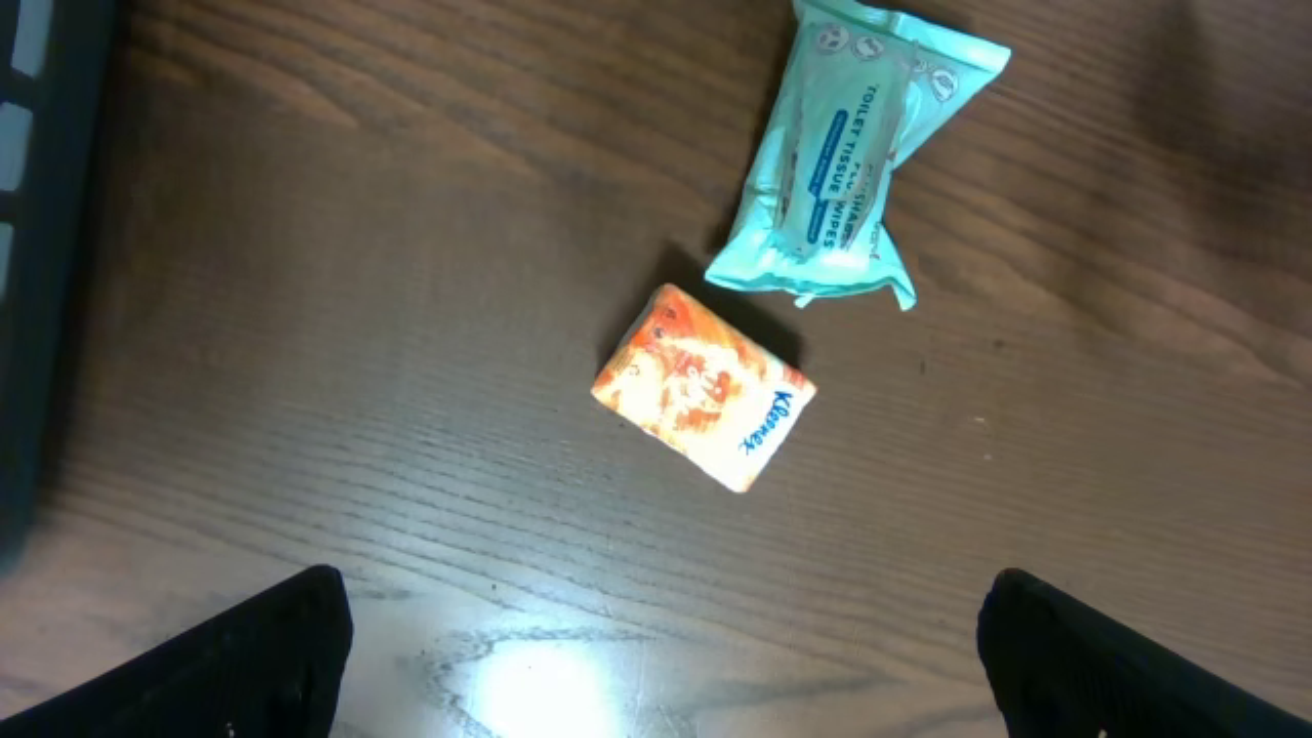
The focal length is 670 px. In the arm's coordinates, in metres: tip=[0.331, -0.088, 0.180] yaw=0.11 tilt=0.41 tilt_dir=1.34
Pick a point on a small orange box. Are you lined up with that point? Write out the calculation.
Small orange box: at (693, 382)
Going straight down, the gripper lands at: (594, 419)
Error right in the image ≈ 0.037 m
Error up in the image ≈ 0.019 m
Image right, in the arm's axes = (cos(yaw), sin(yaw)) = (cos(0.11), sin(0.11)) = (0.994, 0.110)
Image up, in the arm's axes = (-sin(yaw), cos(yaw)) = (-0.110, 0.994)
Move = error right × image right + error up × image up = 0.037 × (0.994, 0.110) + 0.019 × (-0.110, 0.994) = (0.035, 0.023) m
Goal = tip + move = (0.331, -0.088) + (0.035, 0.023) = (0.366, -0.065) m
Distance to move = √(0.035² + 0.023²) = 0.042 m
Lined up (within 0.02 m)? 0.042 ≥ 0.02, so no
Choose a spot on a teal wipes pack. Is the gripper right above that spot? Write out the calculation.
Teal wipes pack: at (886, 72)
Going straight down, the gripper lands at: (594, 419)
Error right in the image ≈ 0.104 m
Error up in the image ≈ 0.133 m
Image right, in the arm's axes = (cos(yaw), sin(yaw)) = (cos(0.11), sin(0.11)) = (0.994, 0.110)
Image up, in the arm's axes = (-sin(yaw), cos(yaw)) = (-0.110, 0.994)
Move = error right × image right + error up × image up = 0.104 × (0.994, 0.110) + 0.133 × (-0.110, 0.994) = (0.089, 0.144) m
Goal = tip + move = (0.331, -0.088) + (0.089, 0.144) = (0.420, 0.056) m
Distance to move = √(0.089² + 0.144²) = 0.169 m
Lined up (within 0.02 m)? 0.169 ≥ 0.02, so no
